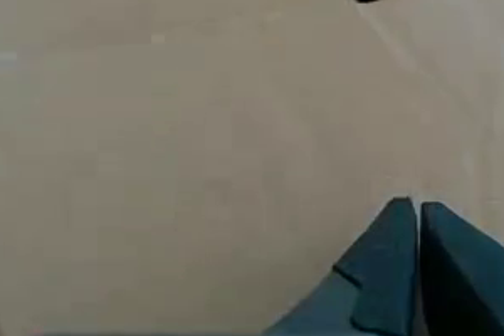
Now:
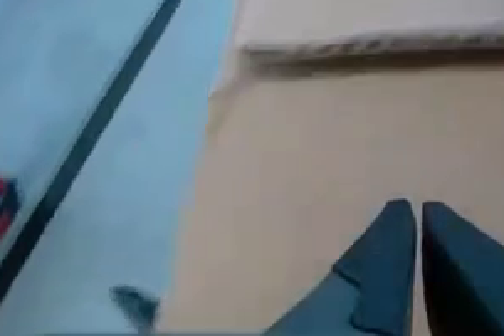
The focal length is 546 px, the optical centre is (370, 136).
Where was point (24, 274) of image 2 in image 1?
out of view
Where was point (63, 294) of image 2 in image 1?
out of view
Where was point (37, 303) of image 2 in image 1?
out of view
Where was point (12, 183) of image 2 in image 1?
out of view
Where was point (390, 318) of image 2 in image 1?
on the gripper
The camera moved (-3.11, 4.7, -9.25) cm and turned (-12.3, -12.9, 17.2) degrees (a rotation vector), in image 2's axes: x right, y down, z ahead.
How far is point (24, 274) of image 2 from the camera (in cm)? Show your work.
In image 1: out of view, so can't triangulate
Estimated depth ≈ 135.2 cm
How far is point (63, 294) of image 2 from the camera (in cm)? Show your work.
In image 1: out of view, so can't triangulate
Estimated depth ≈ 131.2 cm
